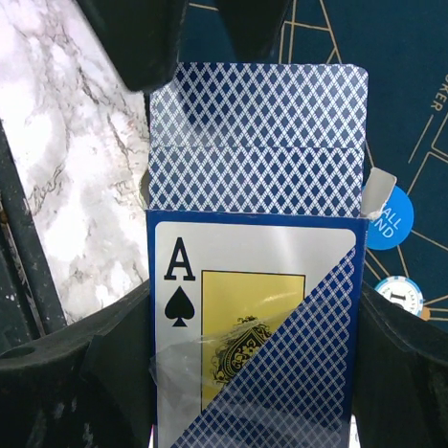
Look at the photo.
camera range to the playing card at (228, 270): 11cm
